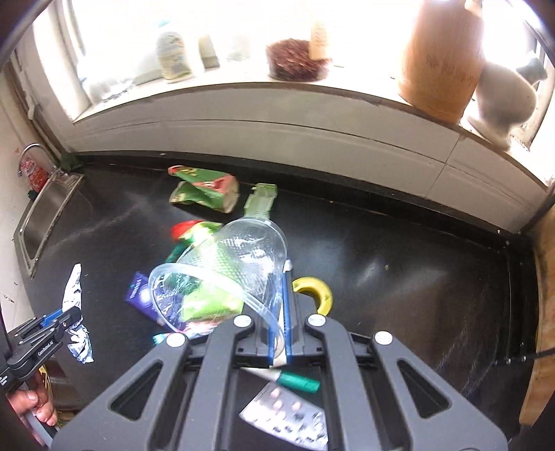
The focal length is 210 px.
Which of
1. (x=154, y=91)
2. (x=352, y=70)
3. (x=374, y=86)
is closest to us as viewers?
(x=374, y=86)

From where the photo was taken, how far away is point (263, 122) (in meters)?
0.266

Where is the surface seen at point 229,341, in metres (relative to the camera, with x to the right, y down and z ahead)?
(-0.018, 0.041, 0.068)

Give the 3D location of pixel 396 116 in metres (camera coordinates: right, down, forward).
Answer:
(0.135, -0.127, 0.194)

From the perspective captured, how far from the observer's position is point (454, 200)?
0.245 m

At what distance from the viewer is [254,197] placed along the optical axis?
1.039 ft

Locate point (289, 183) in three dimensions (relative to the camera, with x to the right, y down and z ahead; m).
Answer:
(0.016, -0.069, 0.329)

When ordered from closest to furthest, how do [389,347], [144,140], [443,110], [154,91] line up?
[389,347] → [443,110] → [154,91] → [144,140]

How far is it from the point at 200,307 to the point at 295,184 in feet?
0.745

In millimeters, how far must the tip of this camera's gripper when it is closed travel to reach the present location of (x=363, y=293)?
173

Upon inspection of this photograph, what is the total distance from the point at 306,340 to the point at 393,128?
245 mm

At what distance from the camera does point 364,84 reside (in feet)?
0.677

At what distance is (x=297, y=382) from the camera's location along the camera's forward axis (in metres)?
0.192

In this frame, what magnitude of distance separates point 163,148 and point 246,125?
8.38 inches

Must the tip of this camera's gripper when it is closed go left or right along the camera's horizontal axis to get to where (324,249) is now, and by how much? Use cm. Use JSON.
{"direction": "right", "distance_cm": 6.1}

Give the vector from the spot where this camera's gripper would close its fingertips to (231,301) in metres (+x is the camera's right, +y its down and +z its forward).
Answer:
(-0.046, 0.033, 0.059)

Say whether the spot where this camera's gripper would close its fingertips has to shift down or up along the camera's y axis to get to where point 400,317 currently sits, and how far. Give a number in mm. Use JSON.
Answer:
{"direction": "down", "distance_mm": 83}

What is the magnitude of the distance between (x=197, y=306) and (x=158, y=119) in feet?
1.074

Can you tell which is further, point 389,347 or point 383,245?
point 383,245

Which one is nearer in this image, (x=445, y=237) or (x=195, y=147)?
(x=445, y=237)

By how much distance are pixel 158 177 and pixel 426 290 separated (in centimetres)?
53.4

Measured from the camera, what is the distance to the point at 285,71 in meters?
0.200

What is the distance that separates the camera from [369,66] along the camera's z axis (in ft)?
0.687

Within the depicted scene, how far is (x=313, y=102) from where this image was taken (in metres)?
0.219

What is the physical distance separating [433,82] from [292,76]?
0.159 metres

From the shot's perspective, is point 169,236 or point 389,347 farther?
point 169,236

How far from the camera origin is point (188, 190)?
1.091 feet
